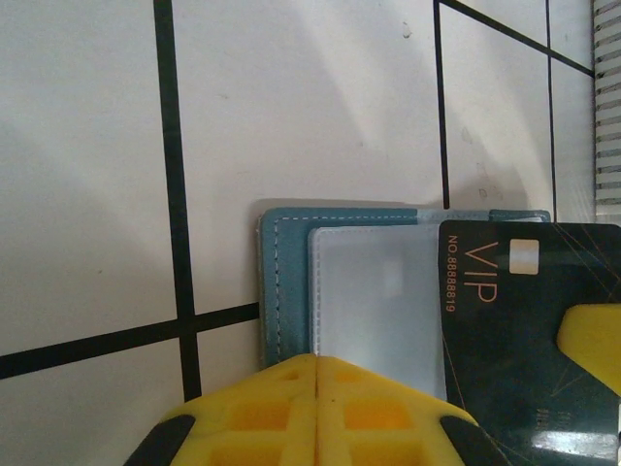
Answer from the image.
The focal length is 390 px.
pixel (260, 355) camera depth (inches): 4
depth at the black VIP card at (514, 321) (inches): 5
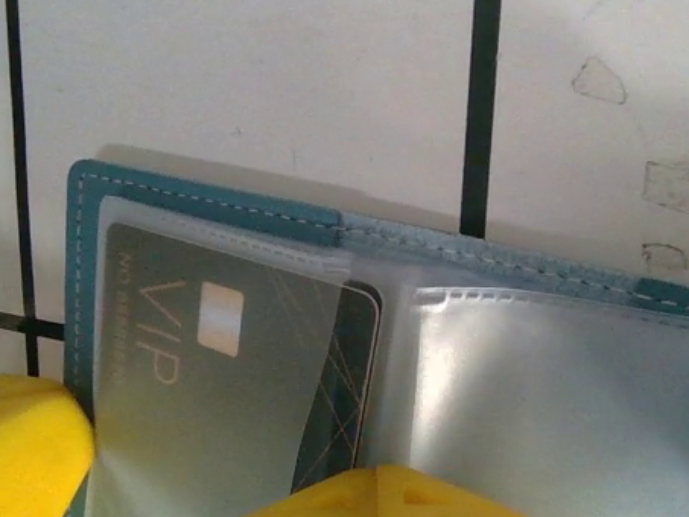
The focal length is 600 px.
pixel (85, 78) camera depth (inches): 5
depth at the card at (358, 365) (inches): 4
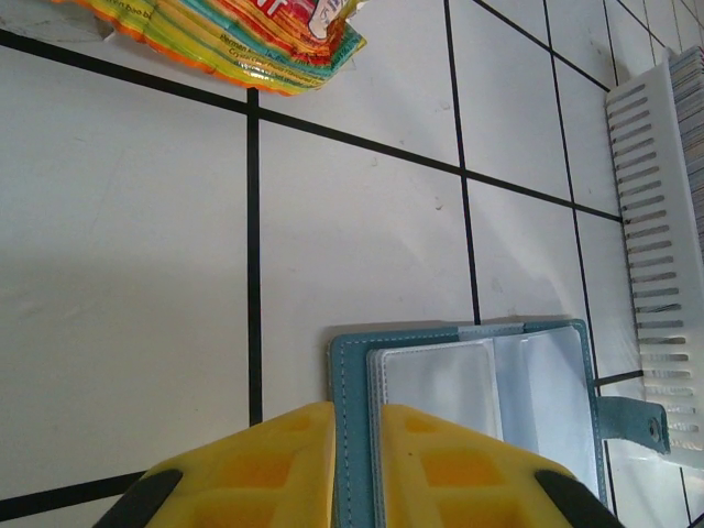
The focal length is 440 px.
the open card holder at (484, 380) camera depth (inches): 6
depth at pixel (535, 436) (inches): 7
